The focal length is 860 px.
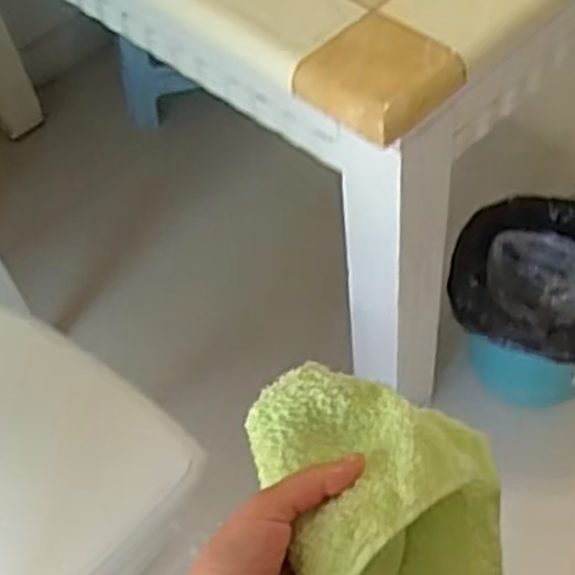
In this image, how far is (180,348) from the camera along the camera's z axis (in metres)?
1.939

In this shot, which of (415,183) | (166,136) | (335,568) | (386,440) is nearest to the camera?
(335,568)

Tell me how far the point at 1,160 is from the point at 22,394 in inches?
35.28

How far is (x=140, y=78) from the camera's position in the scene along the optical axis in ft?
5.898

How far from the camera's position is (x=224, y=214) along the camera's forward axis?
6.291 feet

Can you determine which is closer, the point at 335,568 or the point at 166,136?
the point at 335,568

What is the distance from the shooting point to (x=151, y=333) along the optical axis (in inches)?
75.64

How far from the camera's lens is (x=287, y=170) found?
1.884 metres

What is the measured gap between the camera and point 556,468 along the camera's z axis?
1.406m

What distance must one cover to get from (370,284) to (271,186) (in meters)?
0.810

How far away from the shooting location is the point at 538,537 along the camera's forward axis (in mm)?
1279

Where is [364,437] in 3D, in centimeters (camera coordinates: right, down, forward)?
(4.2, 8.1, 46.6)

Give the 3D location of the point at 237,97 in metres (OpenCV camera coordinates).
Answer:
(-0.062, -0.236, 1.080)

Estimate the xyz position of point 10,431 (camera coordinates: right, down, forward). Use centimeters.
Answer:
(-36.0, 18.8, 113.7)

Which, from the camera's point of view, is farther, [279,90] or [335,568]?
[279,90]

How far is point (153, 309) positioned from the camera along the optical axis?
1.930 m

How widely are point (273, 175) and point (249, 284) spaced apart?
0.248 meters

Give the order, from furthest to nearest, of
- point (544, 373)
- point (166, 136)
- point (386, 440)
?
point (166, 136) → point (544, 373) → point (386, 440)

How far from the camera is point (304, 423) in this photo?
0.466 meters

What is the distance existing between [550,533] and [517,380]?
0.261 metres

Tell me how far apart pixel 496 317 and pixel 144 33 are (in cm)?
62.7

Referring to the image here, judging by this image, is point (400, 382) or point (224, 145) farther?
point (224, 145)

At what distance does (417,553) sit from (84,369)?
80.3cm
